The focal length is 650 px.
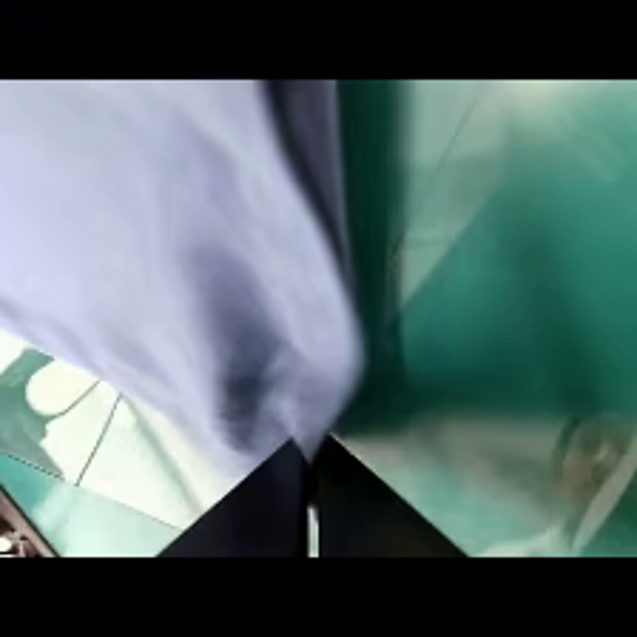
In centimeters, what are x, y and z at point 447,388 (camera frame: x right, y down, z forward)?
(4.1, 0.8, 15.5)

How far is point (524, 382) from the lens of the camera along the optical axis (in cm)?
14.3

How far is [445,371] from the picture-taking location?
0.15 meters

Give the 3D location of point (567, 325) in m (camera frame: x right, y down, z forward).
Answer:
(0.059, -0.006, 0.131)

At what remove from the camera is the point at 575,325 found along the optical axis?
0.428ft

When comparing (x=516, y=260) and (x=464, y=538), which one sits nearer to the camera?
(x=516, y=260)

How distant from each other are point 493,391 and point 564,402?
0.01m

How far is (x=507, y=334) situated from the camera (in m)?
0.14

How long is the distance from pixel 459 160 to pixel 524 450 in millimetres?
70

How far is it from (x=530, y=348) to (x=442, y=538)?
4.9 centimetres

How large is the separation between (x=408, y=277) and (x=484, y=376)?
29 millimetres

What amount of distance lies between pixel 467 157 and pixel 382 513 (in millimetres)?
69

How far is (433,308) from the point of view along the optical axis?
146 millimetres

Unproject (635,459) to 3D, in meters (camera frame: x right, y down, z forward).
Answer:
(0.076, 0.022, 0.139)

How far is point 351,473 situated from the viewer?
137 millimetres

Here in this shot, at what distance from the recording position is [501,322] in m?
0.14

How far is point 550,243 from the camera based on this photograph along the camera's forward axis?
125mm

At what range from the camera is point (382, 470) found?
0.18 m

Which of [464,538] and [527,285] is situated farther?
[464,538]
